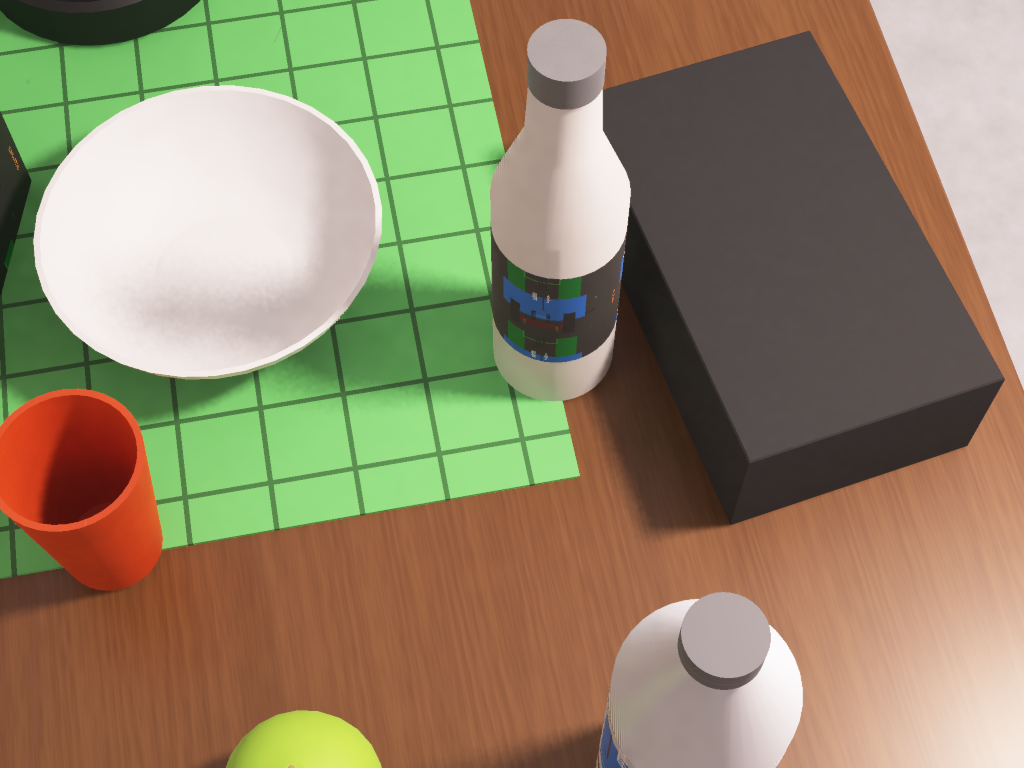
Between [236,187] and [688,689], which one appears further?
[236,187]

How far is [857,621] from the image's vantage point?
757 millimetres

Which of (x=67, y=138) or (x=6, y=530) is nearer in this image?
(x=6, y=530)

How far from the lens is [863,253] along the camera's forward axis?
76.7 centimetres

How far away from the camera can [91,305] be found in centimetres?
80.5

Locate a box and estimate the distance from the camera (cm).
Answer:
(787, 281), 76.0 cm

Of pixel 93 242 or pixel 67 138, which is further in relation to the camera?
pixel 67 138

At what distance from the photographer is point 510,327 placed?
2.496ft

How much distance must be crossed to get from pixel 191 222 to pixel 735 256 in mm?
285

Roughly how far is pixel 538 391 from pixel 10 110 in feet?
1.10

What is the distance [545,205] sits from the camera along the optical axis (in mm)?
671

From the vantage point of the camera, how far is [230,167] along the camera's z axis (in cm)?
85.4

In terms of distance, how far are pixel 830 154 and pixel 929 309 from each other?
95mm

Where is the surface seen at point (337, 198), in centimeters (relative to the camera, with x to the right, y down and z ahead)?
(-8.9, -9.4, 83.4)

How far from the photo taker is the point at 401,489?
786 millimetres

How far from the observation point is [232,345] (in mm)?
816

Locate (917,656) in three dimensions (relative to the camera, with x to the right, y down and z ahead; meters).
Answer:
(0.185, 0.124, 0.749)

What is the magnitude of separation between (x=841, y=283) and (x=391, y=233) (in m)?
0.24

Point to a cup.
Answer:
(78,479)
